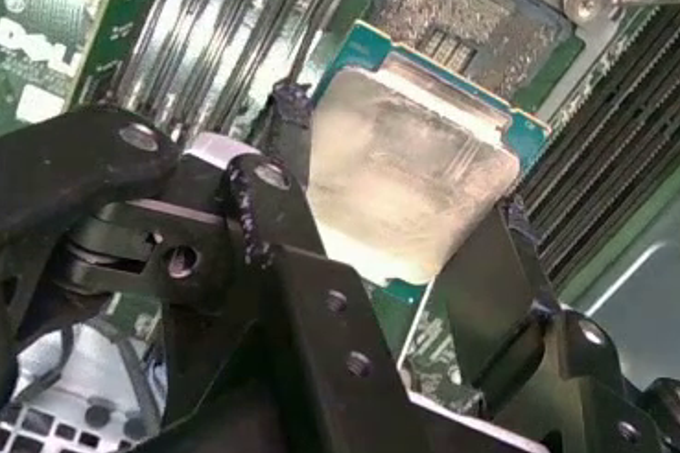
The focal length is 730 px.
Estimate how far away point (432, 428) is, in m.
0.09
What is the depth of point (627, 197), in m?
0.23
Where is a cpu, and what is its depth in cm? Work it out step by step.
Pixel: (408, 168)
Edges: (311, 115), (482, 217)
Apparent size = sqrt((482 - 311)^2 + (217 - 115)^2) = 199 px
True size ≈ 4.1 cm
Distance from the camera = focal length * true size / apparent size = 730 * 4.1 / 199 = 15.0 cm
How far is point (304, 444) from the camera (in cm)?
7.0
